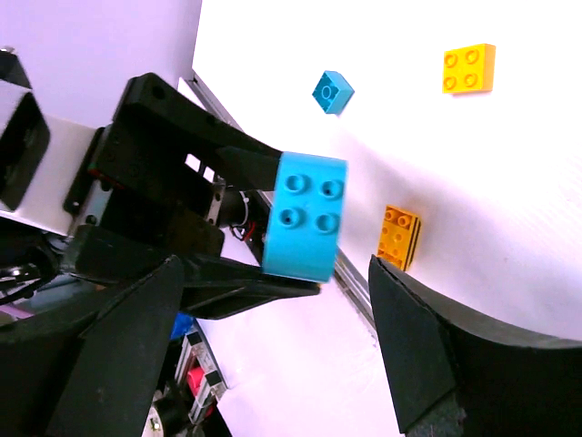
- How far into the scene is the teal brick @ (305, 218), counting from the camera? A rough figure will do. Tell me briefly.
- Somewhere near 16 cm.
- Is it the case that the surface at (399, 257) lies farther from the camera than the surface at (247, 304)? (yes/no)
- Yes.
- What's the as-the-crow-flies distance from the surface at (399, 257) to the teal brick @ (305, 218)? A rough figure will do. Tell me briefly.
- Roughly 21 cm in a straight line.
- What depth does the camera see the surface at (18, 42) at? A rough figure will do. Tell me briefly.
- 52 cm, roughly.
